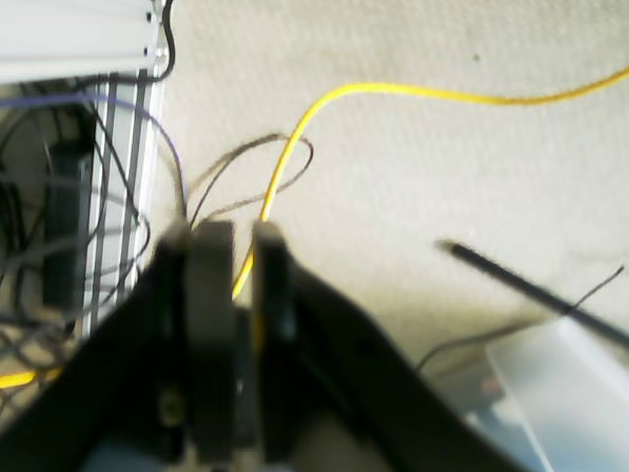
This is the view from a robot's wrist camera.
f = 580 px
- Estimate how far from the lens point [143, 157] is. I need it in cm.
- approximately 64.2 cm
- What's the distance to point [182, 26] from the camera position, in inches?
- approximately 25.1 in
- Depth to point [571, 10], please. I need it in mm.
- approximately 656 mm
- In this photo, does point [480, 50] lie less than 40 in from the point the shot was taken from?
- yes
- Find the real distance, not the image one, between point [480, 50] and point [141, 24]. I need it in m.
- approximately 0.360 m
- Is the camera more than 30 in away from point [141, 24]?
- no
